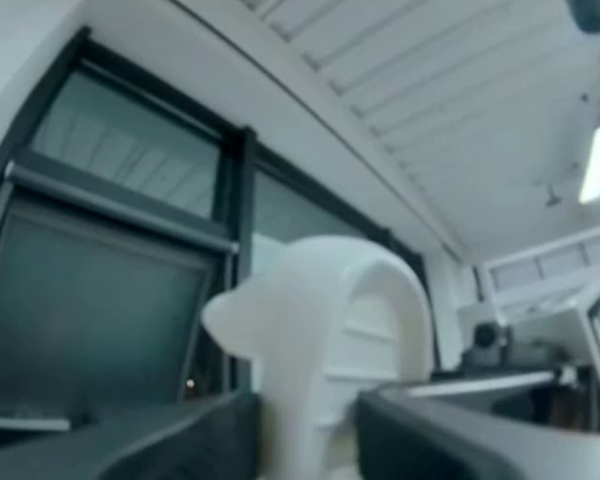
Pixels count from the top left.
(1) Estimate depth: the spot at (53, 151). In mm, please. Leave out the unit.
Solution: 910
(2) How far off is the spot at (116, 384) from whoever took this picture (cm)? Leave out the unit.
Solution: 89.9
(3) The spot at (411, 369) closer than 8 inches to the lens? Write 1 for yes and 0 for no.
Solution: 1
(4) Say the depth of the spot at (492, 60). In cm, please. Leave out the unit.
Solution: 140.6
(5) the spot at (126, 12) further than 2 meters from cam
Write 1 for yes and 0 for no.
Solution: 0
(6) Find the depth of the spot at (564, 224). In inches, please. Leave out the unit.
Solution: 136.5
